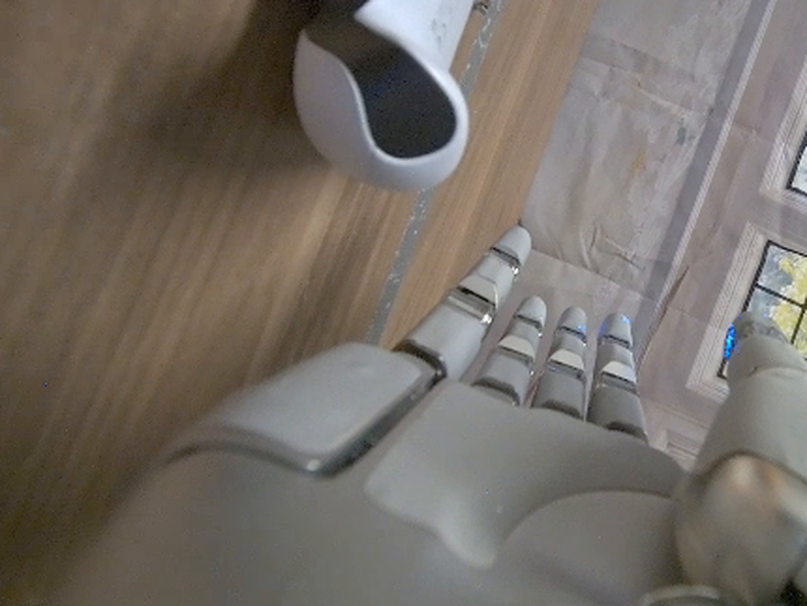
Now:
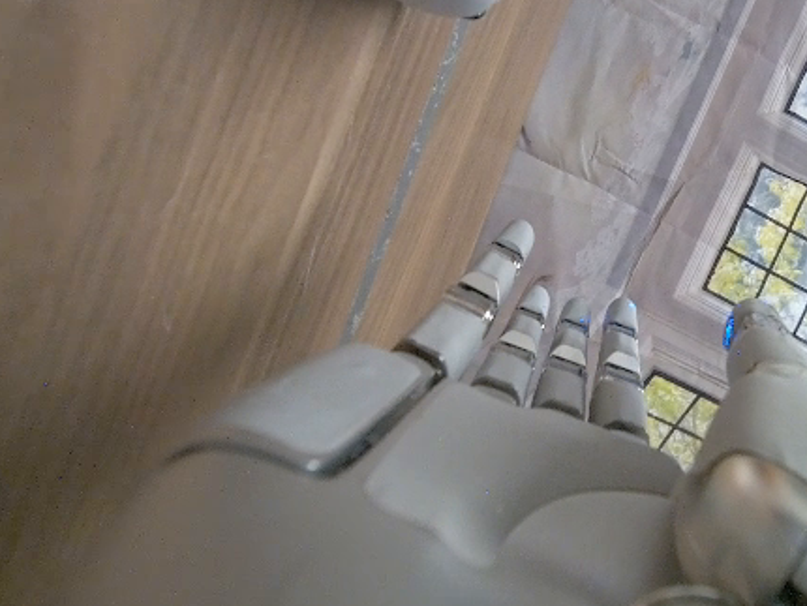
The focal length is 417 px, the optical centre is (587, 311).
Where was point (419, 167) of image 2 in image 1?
[400, 295]
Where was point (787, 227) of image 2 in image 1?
[802, 305]
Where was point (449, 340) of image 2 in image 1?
on the gripper
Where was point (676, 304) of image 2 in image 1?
[690, 395]
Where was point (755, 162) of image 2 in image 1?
[761, 240]
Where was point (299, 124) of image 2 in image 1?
[234, 305]
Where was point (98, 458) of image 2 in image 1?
out of view
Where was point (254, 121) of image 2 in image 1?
[166, 322]
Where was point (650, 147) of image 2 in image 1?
[650, 232]
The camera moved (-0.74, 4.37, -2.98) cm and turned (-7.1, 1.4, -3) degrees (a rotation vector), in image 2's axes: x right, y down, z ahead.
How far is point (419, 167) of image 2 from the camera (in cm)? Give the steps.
In image 1: (400, 295)
Lens distortion: small, but non-square pixels can throw off triangulation
Depth by eye ≈ 28.8 cm
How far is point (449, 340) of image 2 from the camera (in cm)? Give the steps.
In image 1: it moves with the camera, so can't triangulate
Depth by eye ≈ 10.4 cm
